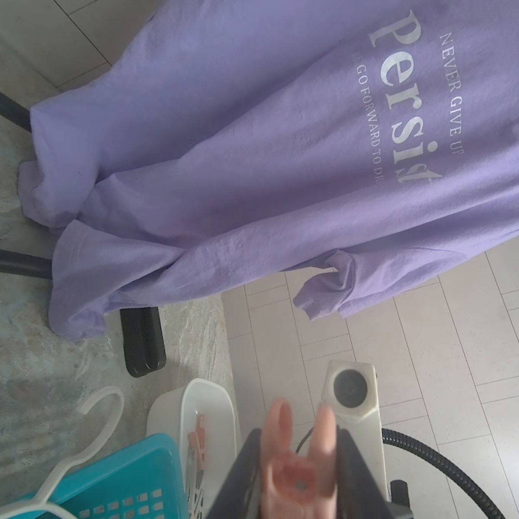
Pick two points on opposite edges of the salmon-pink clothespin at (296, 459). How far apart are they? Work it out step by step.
Real size ≈ 2.1 cm
Endpoints: (260, 459), (335, 459)
Size in the image = 335 - 260 = 75 px
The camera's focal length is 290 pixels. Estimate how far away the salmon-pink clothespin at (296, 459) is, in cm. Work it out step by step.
Depth = focal length × real size / size in the image = 290 × 2.1 / 75 = 8.1 cm
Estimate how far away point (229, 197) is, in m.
0.35
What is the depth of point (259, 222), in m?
0.31
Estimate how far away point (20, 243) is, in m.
0.29
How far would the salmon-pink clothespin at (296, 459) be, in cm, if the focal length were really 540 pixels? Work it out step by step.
Depth = focal length × real size / size in the image = 540 × 2.1 / 75 = 15.1 cm
